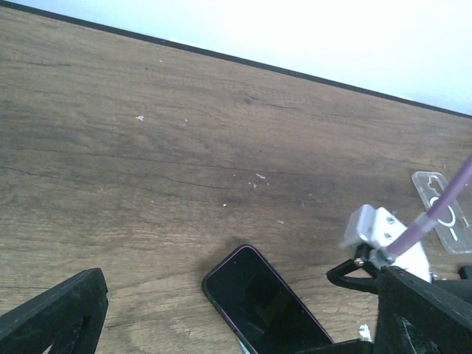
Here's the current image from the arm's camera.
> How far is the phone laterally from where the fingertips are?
Right by 13 millimetres
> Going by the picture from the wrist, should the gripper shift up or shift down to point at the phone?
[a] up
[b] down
b
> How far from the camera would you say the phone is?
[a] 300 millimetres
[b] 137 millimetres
a
